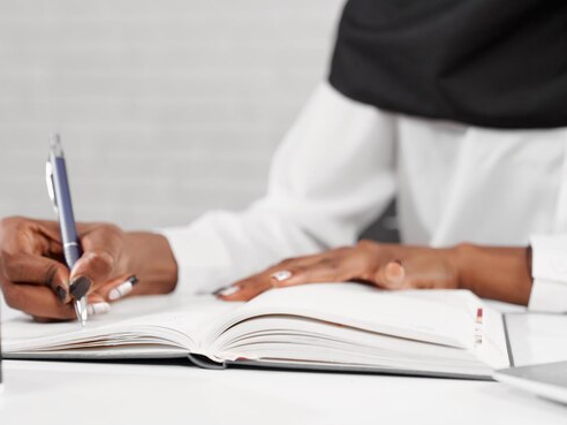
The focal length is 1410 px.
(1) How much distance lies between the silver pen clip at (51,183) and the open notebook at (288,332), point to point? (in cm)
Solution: approximately 19.8 cm
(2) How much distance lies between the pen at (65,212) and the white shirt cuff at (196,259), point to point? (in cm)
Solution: approximately 22.5 cm
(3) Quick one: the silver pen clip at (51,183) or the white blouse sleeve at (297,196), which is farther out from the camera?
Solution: the white blouse sleeve
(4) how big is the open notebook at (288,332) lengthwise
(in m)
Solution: approximately 0.278 m
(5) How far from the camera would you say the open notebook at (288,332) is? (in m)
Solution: approximately 0.770 m
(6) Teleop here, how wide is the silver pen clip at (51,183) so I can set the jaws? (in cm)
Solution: approximately 0.4 cm
